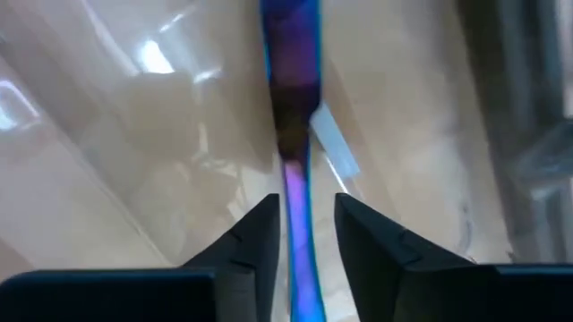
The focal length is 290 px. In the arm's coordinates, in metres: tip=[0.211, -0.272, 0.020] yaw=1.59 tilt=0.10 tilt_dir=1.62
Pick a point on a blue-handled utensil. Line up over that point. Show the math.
Blue-handled utensil: at (291, 54)
Spot straight below the gripper: (305, 187)
Error right in the image ≈ -0.007 m
Error up in the image ≈ 0.054 m
Image right, in the arm's axes = (cos(yaw), sin(yaw)) = (cos(1.59), sin(1.59)) = (-0.019, 1.000)
Image up, in the arm's axes = (-sin(yaw), cos(yaw)) = (-1.000, -0.019)
Move = error right × image right + error up × image up = -0.007 × (-0.019, 1.000) + 0.054 × (-1.000, -0.019) = (-0.054, -0.008) m
Target = tip + move = (0.211, -0.272) + (-0.054, -0.008) = (0.157, -0.280) m
Distance to move = √((-0.054)² + (-0.008)²) = 0.055 m
Already lined up (within 0.02 m)? 0.055 ≥ 0.02, so no
